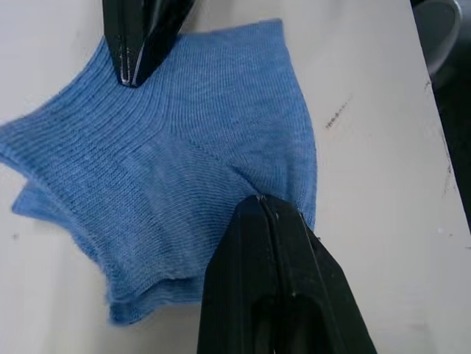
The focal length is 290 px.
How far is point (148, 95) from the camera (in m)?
0.113
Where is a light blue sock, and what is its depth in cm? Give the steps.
Location: (144, 169)
Endpoints: (16, 212), (310, 123)
Span in pixels = sqrt((310 - 16)**2 + (212 - 123)**2) = 307 px
Physical span ~ 11.2 cm
Distance from the camera = focal length * physical span / span in pixels = 290 * 11.2 / 307 = 10.6 cm
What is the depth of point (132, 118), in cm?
10.8
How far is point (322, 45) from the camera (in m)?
0.129
